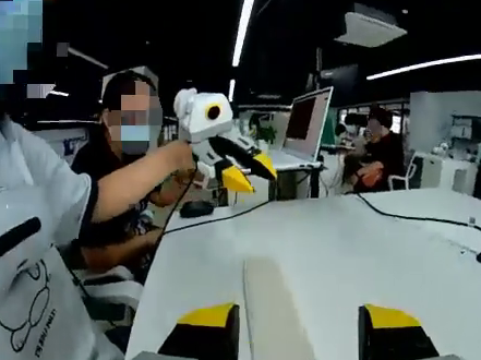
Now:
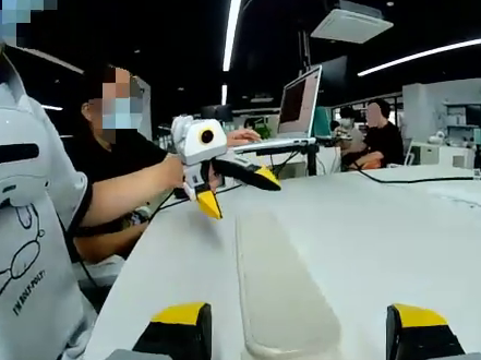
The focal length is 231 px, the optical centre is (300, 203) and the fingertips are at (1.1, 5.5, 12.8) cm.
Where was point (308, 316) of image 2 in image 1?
out of view
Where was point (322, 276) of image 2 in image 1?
[312, 323]
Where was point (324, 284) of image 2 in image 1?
[313, 332]
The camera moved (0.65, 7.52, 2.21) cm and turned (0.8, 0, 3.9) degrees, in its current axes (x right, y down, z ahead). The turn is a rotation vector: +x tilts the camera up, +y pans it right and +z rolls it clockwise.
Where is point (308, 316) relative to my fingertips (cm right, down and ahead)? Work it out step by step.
Match in image 1: out of view, so can't triangulate
Estimated depth ≈ 13.8 cm
Right of the camera ≈ 0.5 cm
Down from the camera ≈ 7.4 cm
From the fingertips = (right, down, depth) − fingertips = (0.5, 7.4, 13.8) − (1.1, 5.5, 12.8) = (-0.6, 1.9, 1.0) cm
Would the fingertips close on that exact spot? no
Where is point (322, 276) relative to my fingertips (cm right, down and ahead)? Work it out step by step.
Match in image 1: (312, 323)
Lens distortion: too large to triangulate
Estimated depth ≈ 21.8 cm
Right of the camera ≈ 2.1 cm
Down from the camera ≈ 7.2 cm
From the fingertips = (right, down, depth) − fingertips = (2.1, 7.2, 21.8) − (1.1, 5.5, 12.8) = (1.0, 1.7, 9.0) cm
Would the fingertips close on that exact spot? no
